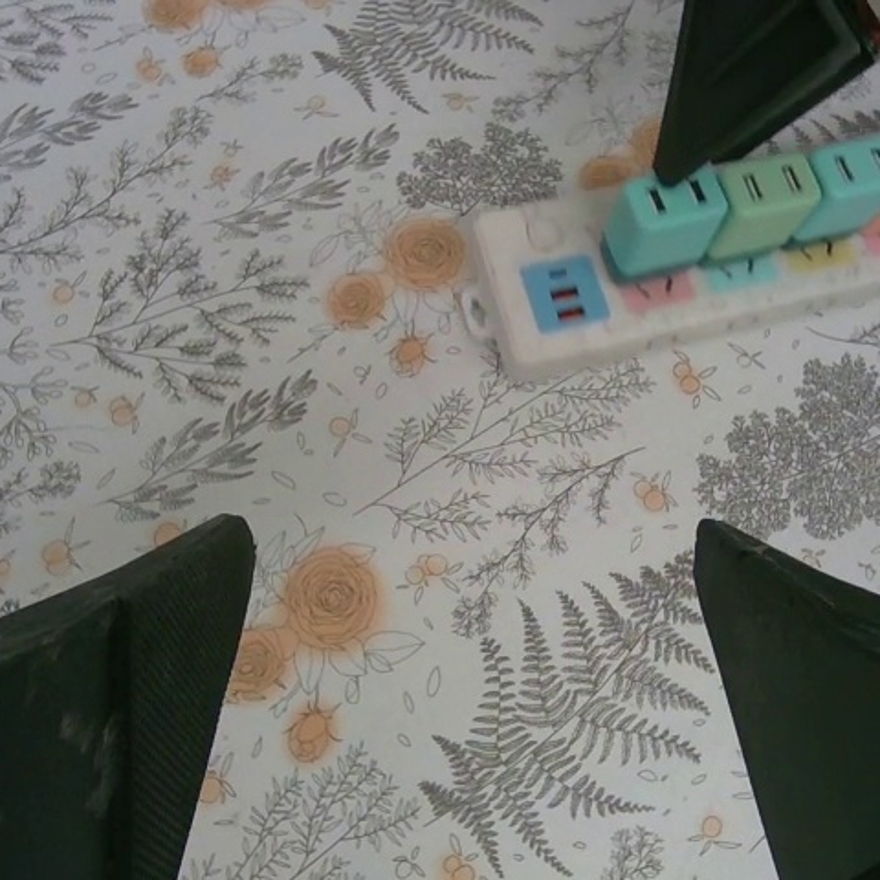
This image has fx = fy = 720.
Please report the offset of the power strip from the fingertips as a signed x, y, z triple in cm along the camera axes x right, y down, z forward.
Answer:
(3.5, -11.2, 18.8)
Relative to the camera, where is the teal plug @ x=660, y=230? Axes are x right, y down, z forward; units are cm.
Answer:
(7.9, -8.5, 28.8)
